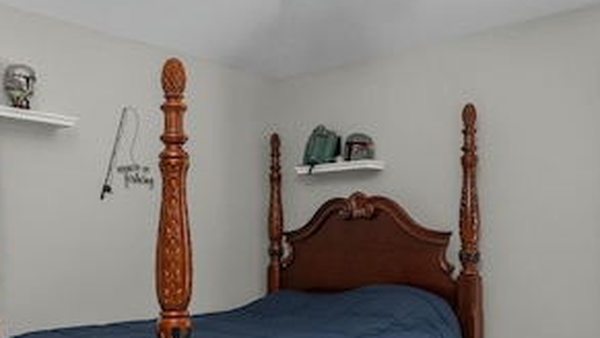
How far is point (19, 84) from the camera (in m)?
3.352
